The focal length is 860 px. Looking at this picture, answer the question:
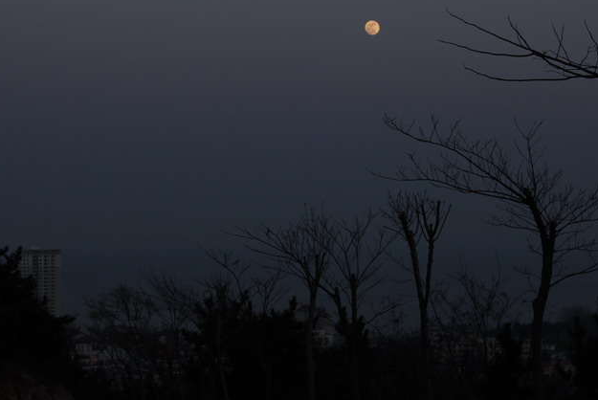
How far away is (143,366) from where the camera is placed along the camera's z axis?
94.8 feet

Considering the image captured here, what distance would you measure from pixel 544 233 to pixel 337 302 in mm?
7248

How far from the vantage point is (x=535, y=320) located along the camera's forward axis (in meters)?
8.41

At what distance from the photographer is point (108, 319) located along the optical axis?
28.8 m

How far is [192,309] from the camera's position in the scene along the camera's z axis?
21.6 m

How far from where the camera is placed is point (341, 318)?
50.0 feet

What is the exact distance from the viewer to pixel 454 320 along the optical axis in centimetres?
2622

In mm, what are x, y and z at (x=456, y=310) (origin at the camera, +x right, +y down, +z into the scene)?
(4801, 3363, 25962)

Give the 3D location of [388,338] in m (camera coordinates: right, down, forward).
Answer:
(3.27, 5.03, 31.01)

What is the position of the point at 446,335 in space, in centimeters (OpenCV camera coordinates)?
(413, 379, 2389)

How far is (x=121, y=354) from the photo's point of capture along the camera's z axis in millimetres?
31129

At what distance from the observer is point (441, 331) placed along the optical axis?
26.2m

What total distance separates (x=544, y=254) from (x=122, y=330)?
22.2 metres

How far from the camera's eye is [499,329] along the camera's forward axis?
959 inches
